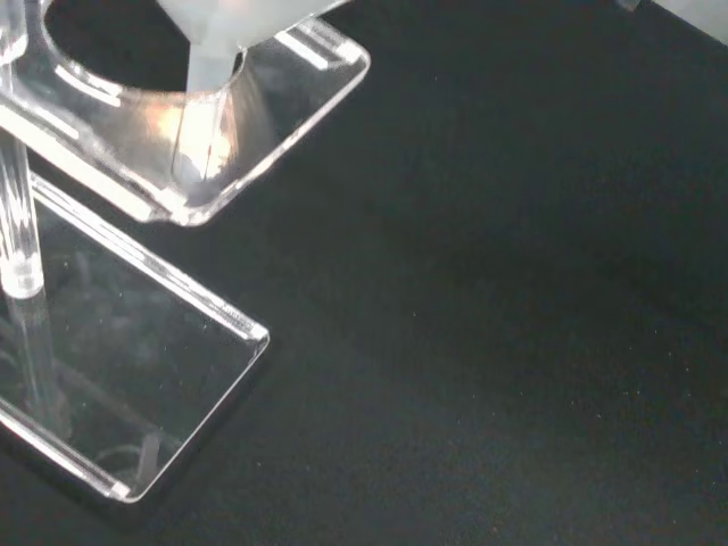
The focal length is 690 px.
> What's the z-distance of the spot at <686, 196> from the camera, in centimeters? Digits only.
48.9
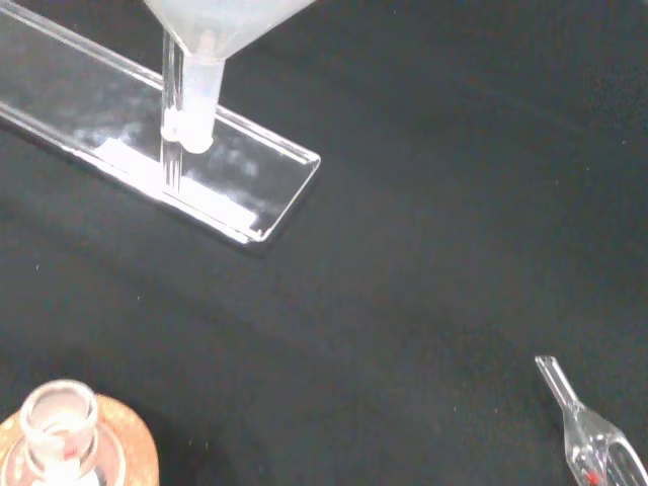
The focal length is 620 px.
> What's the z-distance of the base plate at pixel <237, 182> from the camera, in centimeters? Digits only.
43.3
